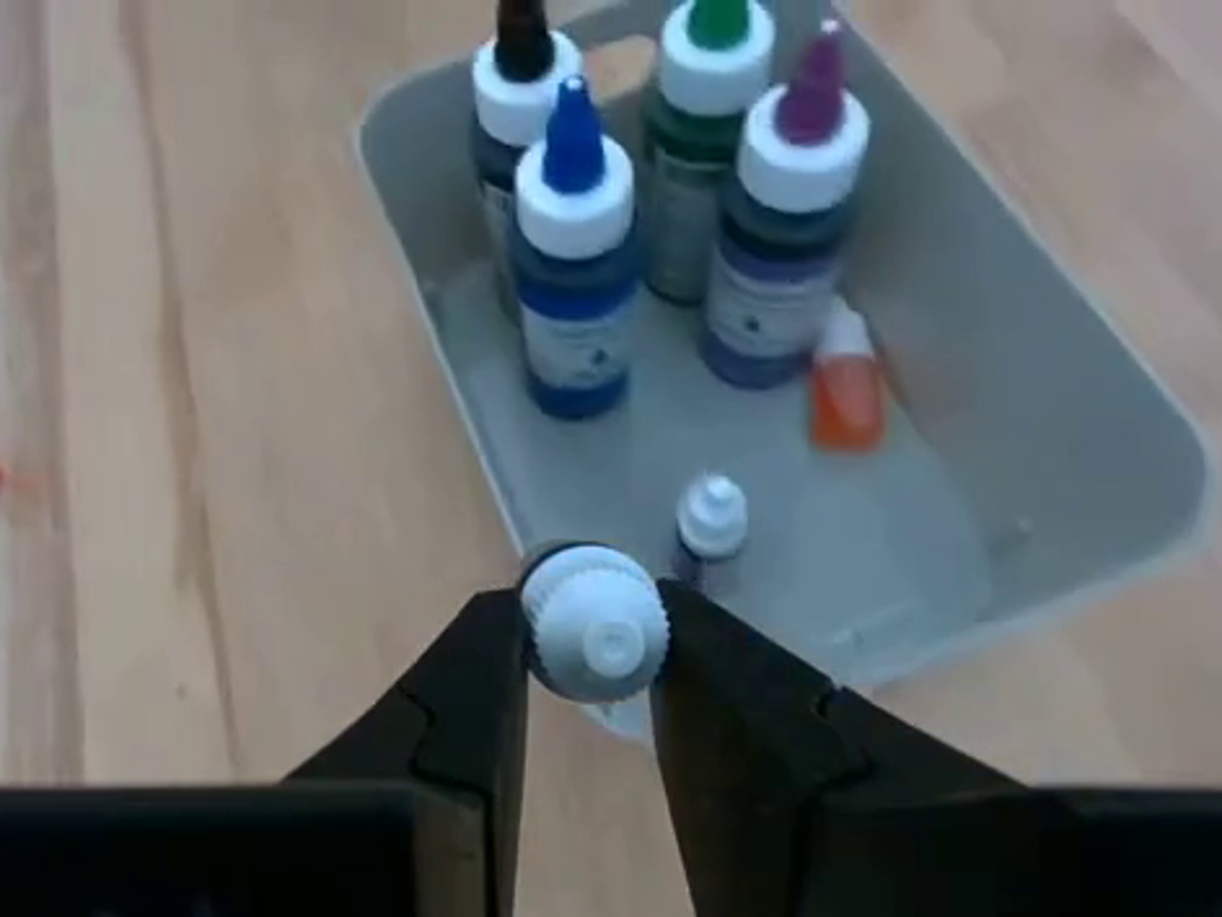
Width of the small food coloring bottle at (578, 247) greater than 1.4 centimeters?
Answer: yes
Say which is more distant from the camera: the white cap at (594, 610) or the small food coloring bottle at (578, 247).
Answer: the small food coloring bottle
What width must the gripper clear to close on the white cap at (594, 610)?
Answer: 15 millimeters
